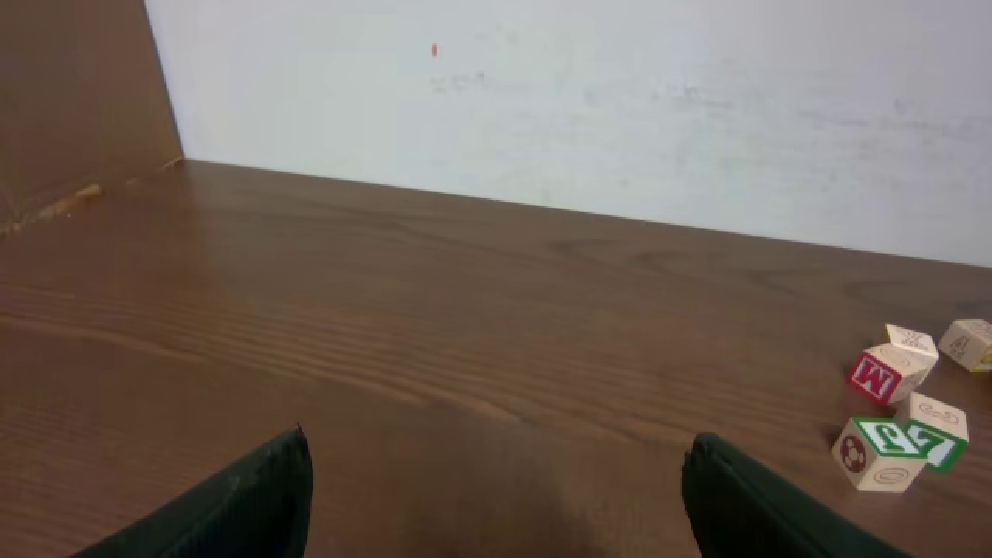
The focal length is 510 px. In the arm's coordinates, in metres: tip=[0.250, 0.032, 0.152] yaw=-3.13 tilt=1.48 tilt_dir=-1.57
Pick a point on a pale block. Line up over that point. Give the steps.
Pale block: at (915, 341)
Spot straight below the gripper: below the image
Error right in the image ≈ 0.321 m
Error up in the image ≈ 0.228 m
Image right, in the arm's axes = (cos(yaw), sin(yaw)) = (cos(-3.13), sin(-3.13)) = (-1.000, -0.012)
Image up, in the arm's axes = (-sin(yaw), cos(yaw)) = (0.012, -1.000)
Move = error right * image right + error up * image up = 0.321 * (-1.000, -0.012) + 0.228 * (0.012, -1.000) = (-0.318, -0.232) m
New position = tip + move = (0.250, 0.032) + (-0.318, -0.232) = (-0.068, -0.200) m
Distance to move = sqrt((-0.318)^2 + (-0.232)^2) = 0.394 m
Lined up already (within 0.02 m)? 0.394 >= 0.02, so no
